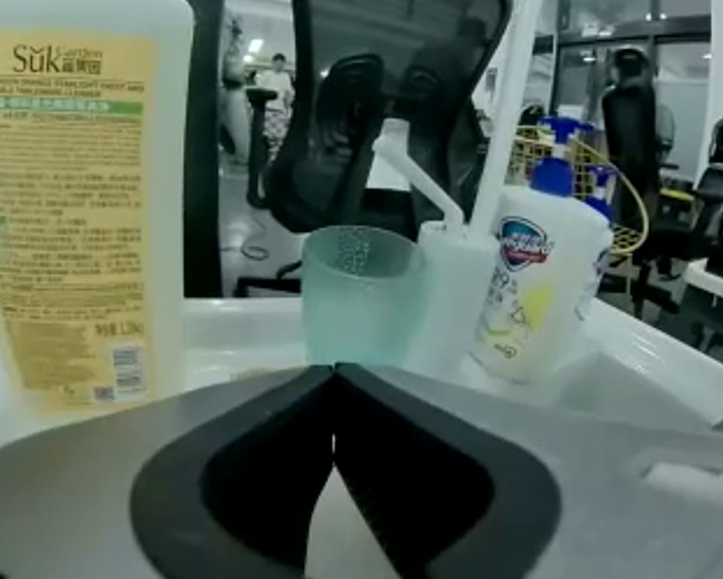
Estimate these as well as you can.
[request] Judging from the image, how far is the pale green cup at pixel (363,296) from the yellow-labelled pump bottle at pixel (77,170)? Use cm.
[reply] 14.9 cm.
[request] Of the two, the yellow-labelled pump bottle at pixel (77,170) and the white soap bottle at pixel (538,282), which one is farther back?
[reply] The white soap bottle.
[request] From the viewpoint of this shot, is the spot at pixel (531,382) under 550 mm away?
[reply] Yes.
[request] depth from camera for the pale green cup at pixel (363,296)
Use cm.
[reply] 19.7 cm.
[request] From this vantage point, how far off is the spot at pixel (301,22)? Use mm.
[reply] 561 mm.
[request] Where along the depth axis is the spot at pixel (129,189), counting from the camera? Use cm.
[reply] 11.5 cm.
